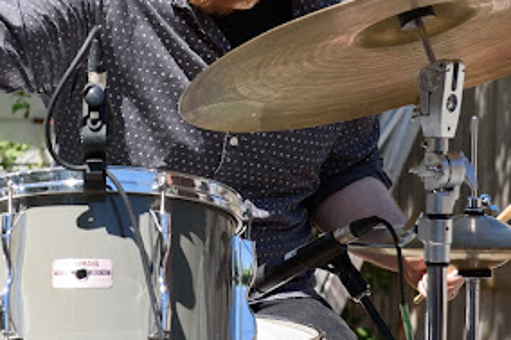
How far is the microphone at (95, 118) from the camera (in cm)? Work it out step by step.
Opposite edges: (95, 27), (94, 188)
Real size parallel to the image plane ≈ 24.7 cm
Apparent size = √((95 - 94)² + (188 - 27)²) = 161 px
Focal length ≈ 1300 px
Distance = focal length · real size / apparent size = 1300 · 24.7 / 161 = 199.4 cm
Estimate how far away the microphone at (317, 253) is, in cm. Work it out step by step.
Opposite edges: (250, 293), (383, 220)
Real size parallel to the image plane ≈ 27.8 cm
Apparent size = √((383 - 250)² + (293 - 220)²) = 152 px
Distance = focal length · real size / apparent size = 1300 · 27.8 / 152 = 237.8 cm
